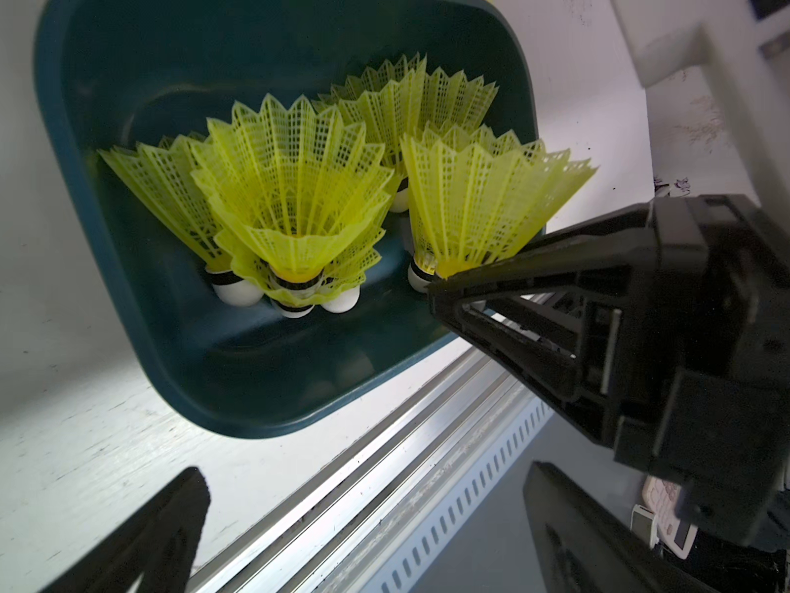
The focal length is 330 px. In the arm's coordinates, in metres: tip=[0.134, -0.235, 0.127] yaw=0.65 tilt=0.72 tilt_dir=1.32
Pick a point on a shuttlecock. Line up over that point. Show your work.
Shuttlecock: at (490, 186)
Going straight down, the gripper lands at: (304, 421)
Offset right in the picture ≈ 0.066 m
Offset up in the picture ≈ 0.089 m
Picture right, in the arm's axes = (cos(yaw), sin(yaw)) = (cos(0.65), sin(0.65)) = (0.796, 0.605)
Picture up, in the arm's axes = (-sin(yaw), cos(yaw)) = (-0.605, 0.796)
Move = offset right * picture right + offset up * picture up = 0.066 * (0.796, 0.605) + 0.089 * (-0.605, 0.796) = (-0.001, 0.111) m
New position = tip + move = (0.134, -0.235) + (-0.001, 0.111) = (0.133, -0.124) m
Distance to move = sqrt((-0.001)^2 + 0.111^2) = 0.111 m
Lined up before the move (within 0.02 m)? 0.111 >= 0.02, so no
